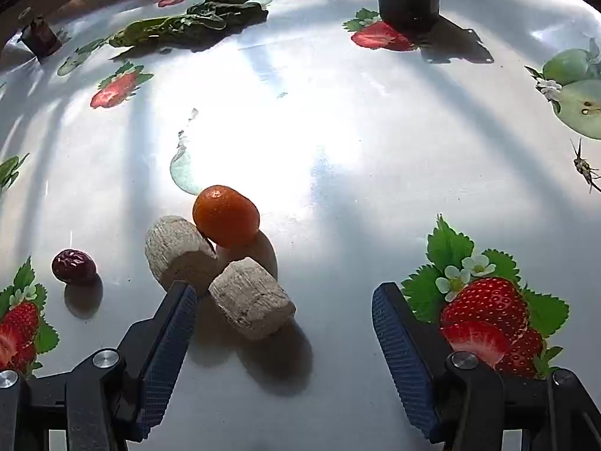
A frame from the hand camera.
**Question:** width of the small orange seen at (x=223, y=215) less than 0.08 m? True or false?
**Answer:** True.

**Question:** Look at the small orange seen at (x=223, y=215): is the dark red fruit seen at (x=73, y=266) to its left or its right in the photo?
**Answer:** left

